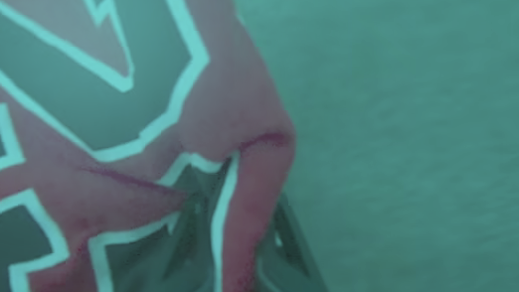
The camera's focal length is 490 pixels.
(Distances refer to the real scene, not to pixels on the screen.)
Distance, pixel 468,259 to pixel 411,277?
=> 1.8 centimeters
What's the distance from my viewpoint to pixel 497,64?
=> 16.2 centimeters
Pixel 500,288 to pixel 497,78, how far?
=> 6.4 centimeters
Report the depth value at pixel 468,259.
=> 14.5 centimeters
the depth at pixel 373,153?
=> 15.2 centimeters
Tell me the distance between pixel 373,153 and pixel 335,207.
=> 2.0 centimeters
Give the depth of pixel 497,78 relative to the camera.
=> 16.0 centimeters
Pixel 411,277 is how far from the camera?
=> 14.3 centimeters
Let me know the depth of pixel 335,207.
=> 14.8 centimeters
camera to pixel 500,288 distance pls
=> 14.3 centimeters
